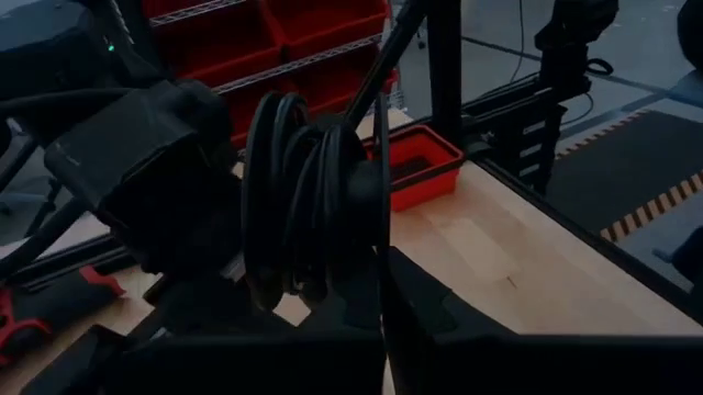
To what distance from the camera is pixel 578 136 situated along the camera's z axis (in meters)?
1.800

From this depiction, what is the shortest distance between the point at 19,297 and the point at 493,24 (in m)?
3.916

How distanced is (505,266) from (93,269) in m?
0.471

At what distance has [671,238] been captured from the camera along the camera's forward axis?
4.022 feet

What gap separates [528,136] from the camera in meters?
0.602

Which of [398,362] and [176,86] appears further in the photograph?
[176,86]

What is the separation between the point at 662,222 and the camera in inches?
50.55

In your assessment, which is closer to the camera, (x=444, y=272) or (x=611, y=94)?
(x=444, y=272)

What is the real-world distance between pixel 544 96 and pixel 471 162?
0.199 metres

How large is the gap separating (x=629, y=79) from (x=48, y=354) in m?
2.869

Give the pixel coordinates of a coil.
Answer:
(308, 188)

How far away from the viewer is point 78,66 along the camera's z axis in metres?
0.160

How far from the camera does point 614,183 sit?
1.480 metres

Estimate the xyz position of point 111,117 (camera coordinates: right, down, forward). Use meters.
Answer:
(-0.095, -0.032, 0.138)

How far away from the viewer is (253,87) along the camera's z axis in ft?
5.592

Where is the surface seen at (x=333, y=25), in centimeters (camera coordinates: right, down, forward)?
(-10.2, -87.2, 176.2)

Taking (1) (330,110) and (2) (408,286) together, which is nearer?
(2) (408,286)

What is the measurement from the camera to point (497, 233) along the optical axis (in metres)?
0.403
